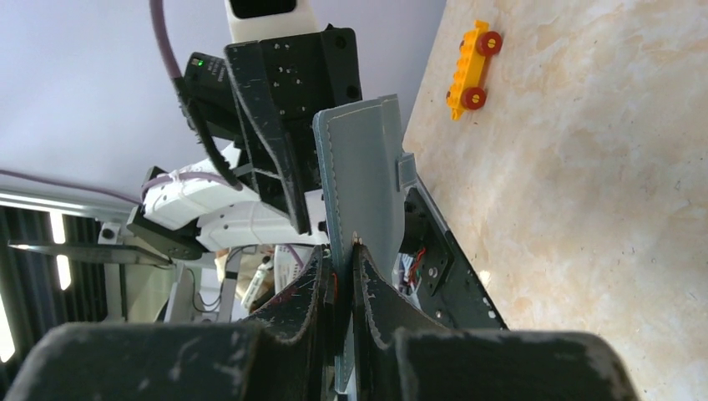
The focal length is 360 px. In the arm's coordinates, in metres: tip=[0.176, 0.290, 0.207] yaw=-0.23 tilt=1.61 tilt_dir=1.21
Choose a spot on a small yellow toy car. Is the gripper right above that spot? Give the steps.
Small yellow toy car: at (480, 45)
Where the gripper would land: (707, 319)
Gap right in the image ≈ 0.015 m (as if seen from straight overhead; perspective puts the point's pixel left of the landing spot)
Gap up in the image ≈ 0.340 m
Image right, in the arm's axes = (cos(yaw), sin(yaw)) = (cos(-0.23), sin(-0.23)) = (0.974, -0.228)
Image up, in the arm's axes = (-sin(yaw), cos(yaw)) = (0.228, 0.974)
Move = gap right × image right + gap up × image up = 0.015 × (0.974, -0.228) + 0.340 × (0.228, 0.974) = (0.092, 0.328) m
Target = tip + move = (0.176, 0.290) + (0.092, 0.328) = (0.268, 0.618) m
Distance to move = √(0.092² + 0.328²) = 0.341 m
Lined up (within 0.02 m)? 0.341 ≥ 0.02, so no
